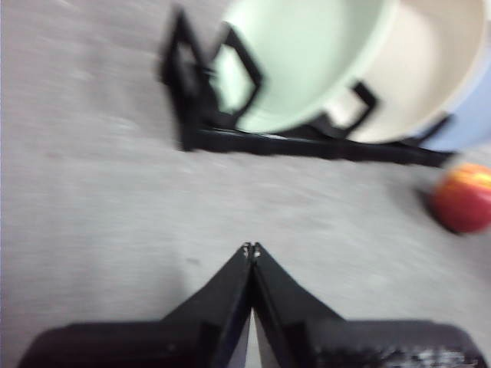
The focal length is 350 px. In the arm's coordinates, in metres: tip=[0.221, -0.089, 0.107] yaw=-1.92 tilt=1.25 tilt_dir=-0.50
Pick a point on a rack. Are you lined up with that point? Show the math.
Rack: at (307, 141)
Going straight down, the gripper lands: below the picture
Gap right in the picture ~ 0.094 m
Gap up in the picture ~ 0.234 m
Picture right, in the arm's axes = (cos(yaw), sin(yaw)) = (cos(-1.92), sin(-1.92)) = (-0.342, -0.940)
Picture up, in the arm's axes = (-sin(yaw), cos(yaw)) = (0.940, -0.342)
Move = gap right * picture right + gap up * picture up = 0.094 * (-0.342, -0.940) + 0.234 * (0.940, -0.342) = (0.188, -0.168) m
Goal = tip + move = (0.221, -0.089) + (0.188, -0.168) = (0.409, -0.257) m
Length of the move = sqrt(0.188**2 + (-0.168)**2) = 0.252 m
Lined up (within 0.02 m)? 0.252 >= 0.02, so no
